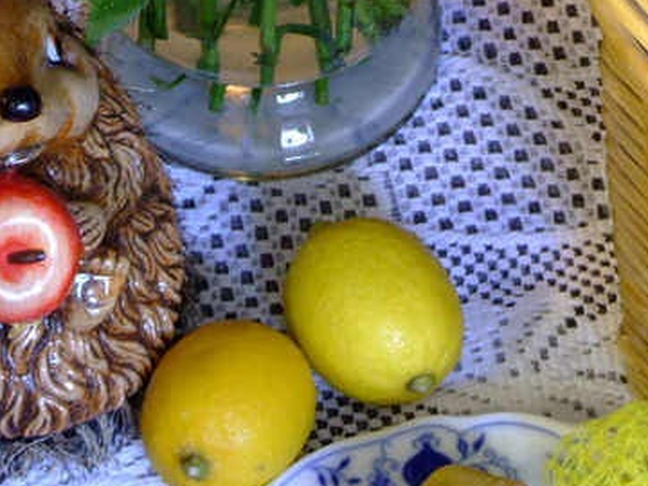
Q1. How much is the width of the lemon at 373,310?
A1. 51 mm

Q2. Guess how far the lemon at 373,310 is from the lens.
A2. 823 mm

